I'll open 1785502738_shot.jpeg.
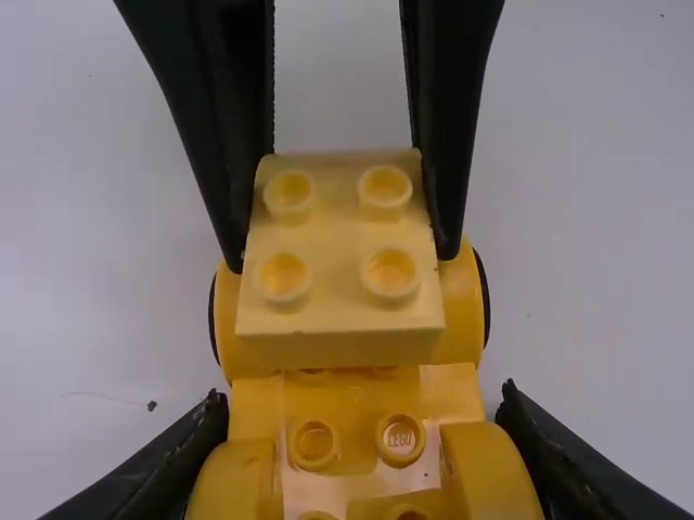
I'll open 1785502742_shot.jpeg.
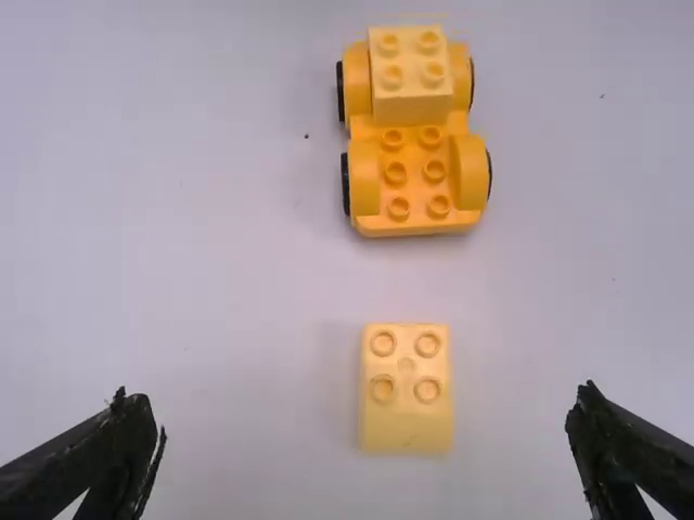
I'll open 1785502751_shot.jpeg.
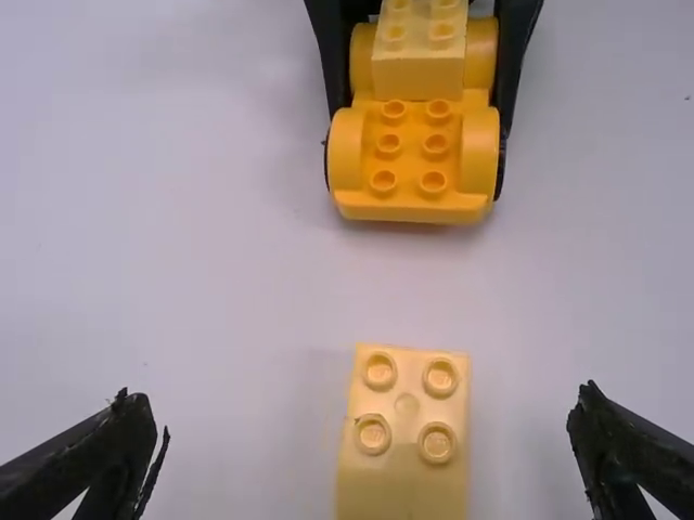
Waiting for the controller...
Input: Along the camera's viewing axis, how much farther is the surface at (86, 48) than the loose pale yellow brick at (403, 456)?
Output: 5.4 inches more distance.
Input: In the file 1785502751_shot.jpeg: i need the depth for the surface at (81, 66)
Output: It's 9.2 inches away.
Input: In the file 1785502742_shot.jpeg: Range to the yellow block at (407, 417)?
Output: The yellow block at (407, 417) sits about 5.9 inches away.
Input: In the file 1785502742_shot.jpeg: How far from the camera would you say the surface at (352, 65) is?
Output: 7.1 inches from the camera.
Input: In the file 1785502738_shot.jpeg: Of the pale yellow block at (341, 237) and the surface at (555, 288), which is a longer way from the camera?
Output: The surface at (555, 288) is farther.
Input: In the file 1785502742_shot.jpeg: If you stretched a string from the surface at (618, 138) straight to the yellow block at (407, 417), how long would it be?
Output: Close to 6.7 inches.
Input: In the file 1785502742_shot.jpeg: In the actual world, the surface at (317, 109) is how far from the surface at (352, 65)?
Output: Roughly 1.4 inches.
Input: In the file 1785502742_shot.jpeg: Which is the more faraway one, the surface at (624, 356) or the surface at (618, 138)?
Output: My answer is the surface at (618, 138).
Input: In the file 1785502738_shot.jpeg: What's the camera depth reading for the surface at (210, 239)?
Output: I'd say 5.3 inches.
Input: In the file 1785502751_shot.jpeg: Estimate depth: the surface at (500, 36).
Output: 5.8 inches or so.
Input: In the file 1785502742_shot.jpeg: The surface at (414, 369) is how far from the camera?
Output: About 6.0 inches.
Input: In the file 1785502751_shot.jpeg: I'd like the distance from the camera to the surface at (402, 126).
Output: Approximately 6.0 inches.
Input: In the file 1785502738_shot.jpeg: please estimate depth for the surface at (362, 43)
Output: Approximately 7.4 inches.
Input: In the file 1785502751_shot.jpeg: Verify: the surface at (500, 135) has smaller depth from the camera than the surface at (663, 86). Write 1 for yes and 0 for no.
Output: 1
